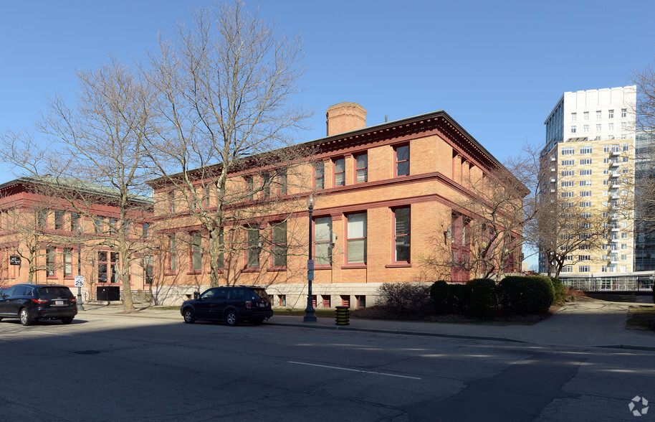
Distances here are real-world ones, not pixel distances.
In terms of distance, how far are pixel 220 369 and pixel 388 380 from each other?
142 inches

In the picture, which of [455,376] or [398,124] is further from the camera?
[398,124]

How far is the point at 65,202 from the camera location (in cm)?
3753

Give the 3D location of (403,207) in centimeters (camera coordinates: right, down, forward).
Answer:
(448, -19, 2741)

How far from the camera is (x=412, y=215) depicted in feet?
87.1

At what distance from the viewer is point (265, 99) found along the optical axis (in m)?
26.2

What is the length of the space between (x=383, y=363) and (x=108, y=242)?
82.8 ft

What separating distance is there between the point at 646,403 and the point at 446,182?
20804mm

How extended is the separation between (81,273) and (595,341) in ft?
159

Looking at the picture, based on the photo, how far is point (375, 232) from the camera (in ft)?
91.1

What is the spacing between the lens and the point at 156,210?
110 feet

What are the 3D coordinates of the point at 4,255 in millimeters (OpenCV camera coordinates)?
(-33394, 4633, 48344)

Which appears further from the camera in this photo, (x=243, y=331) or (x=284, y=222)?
(x=284, y=222)

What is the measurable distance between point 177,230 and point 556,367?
99.9 ft

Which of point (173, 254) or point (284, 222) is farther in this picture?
point (173, 254)

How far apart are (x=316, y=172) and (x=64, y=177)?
52.0 ft

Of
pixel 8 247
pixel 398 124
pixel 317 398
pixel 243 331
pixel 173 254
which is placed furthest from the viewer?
pixel 8 247

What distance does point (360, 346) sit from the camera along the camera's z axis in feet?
45.4

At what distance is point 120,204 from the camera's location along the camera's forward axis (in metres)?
29.7

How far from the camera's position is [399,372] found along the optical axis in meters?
9.74

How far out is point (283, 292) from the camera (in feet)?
103

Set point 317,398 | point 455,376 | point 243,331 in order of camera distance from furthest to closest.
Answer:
point 243,331, point 455,376, point 317,398

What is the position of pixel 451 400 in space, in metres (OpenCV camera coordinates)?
(1.98, 3.02, 7.44)
